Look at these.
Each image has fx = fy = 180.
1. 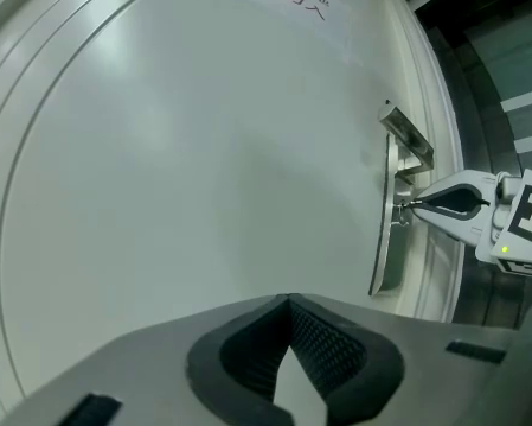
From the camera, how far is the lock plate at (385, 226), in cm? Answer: 22.0 cm
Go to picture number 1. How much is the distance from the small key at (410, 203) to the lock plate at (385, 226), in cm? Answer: 5.0 cm
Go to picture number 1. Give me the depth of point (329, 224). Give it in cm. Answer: 19.3 cm
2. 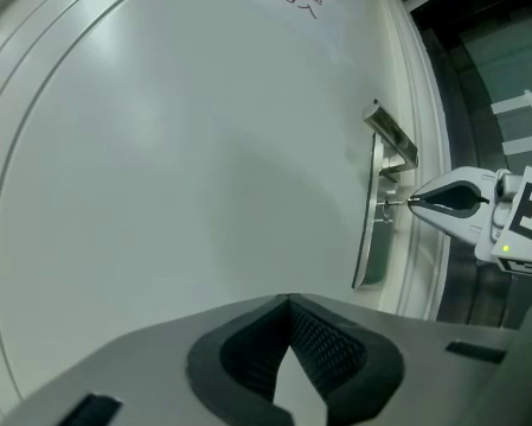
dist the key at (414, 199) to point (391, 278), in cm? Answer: 13.9 cm
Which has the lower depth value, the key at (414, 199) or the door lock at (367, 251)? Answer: the key
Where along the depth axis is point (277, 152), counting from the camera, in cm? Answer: 18.8 cm
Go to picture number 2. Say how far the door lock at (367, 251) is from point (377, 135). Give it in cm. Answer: 19.3 cm
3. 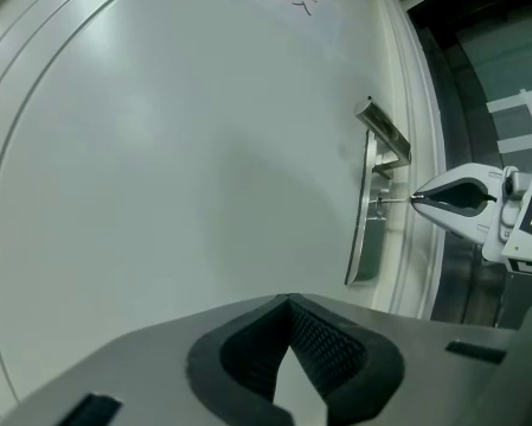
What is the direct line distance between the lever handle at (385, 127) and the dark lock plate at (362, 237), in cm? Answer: 15.4 cm
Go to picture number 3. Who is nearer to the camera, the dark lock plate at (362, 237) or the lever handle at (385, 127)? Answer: the lever handle
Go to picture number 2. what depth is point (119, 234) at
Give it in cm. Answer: 13.3 cm
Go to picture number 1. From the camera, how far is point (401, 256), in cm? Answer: 22.3 cm
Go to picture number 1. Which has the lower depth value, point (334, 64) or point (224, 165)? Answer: point (224, 165)
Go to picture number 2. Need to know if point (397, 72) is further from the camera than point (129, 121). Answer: yes
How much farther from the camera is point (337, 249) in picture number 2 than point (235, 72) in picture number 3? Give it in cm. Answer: 4.7 cm
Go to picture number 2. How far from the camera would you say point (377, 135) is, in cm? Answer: 25.0 cm
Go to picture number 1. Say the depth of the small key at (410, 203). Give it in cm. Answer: 20.5 cm
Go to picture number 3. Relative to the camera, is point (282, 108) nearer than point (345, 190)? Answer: yes
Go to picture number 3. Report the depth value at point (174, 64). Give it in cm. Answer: 14.5 cm
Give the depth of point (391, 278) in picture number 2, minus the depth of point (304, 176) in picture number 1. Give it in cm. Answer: 6.0 cm
